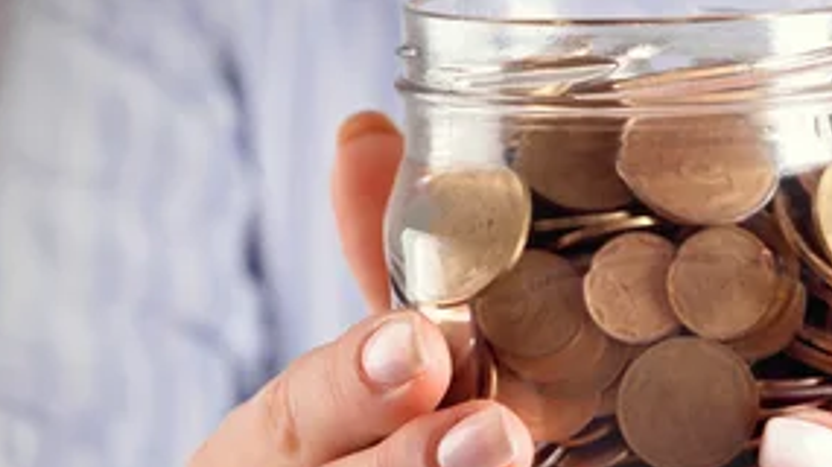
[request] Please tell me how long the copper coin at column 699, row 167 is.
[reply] 2.4 centimetres
